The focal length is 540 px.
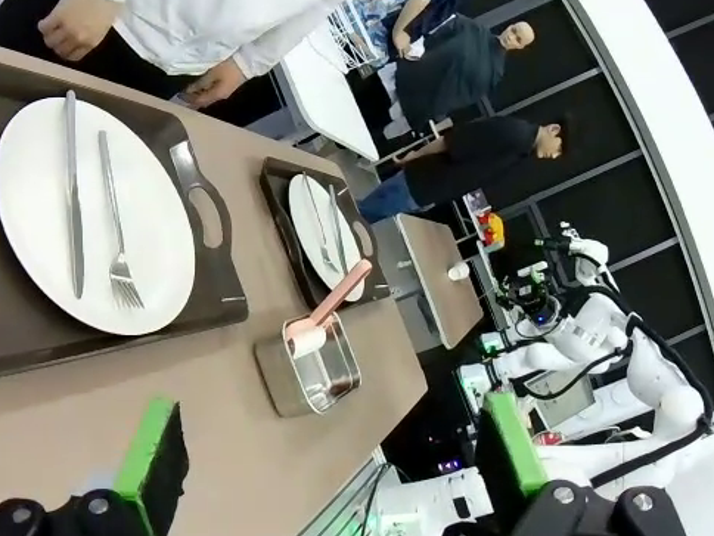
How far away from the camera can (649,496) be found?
97 mm

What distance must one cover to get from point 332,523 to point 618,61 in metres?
4.118

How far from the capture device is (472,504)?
100.8cm

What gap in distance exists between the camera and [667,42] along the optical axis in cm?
355.3

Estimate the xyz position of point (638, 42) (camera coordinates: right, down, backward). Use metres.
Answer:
(2.280, -1.788, -3.642)

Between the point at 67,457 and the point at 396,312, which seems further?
the point at 396,312

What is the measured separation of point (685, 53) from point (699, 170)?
3.100 ft

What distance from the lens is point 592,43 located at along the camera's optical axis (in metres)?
3.870

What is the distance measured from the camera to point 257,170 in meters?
0.875

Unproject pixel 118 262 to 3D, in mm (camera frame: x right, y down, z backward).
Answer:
(-227, -5, -479)

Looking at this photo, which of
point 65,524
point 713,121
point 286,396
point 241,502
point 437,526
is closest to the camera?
point 65,524

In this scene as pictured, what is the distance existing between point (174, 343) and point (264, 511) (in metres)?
0.211

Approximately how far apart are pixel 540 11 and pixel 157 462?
4787 millimetres

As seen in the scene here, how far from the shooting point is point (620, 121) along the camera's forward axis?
12.961ft

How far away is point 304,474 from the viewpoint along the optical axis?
2.117 ft

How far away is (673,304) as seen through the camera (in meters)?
3.982

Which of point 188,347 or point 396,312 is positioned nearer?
point 188,347

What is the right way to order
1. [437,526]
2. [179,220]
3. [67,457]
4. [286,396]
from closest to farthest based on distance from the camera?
[67,457], [179,220], [286,396], [437,526]

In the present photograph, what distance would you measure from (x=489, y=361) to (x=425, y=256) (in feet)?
1.712

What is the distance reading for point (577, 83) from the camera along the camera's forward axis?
403.9 cm

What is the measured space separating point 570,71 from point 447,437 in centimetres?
329.3

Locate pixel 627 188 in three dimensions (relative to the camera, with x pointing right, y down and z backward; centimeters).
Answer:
(224.1, -64.6, -402.2)
